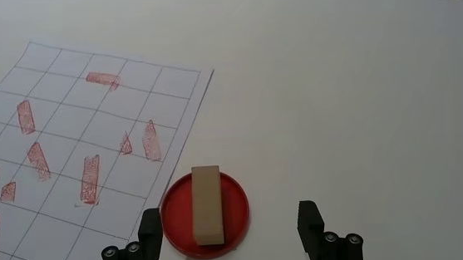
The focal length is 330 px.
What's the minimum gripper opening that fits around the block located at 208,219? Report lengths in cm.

1.8

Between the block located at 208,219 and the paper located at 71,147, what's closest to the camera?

block

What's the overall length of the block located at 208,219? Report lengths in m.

0.050

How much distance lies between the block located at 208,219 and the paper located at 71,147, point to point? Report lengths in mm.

150

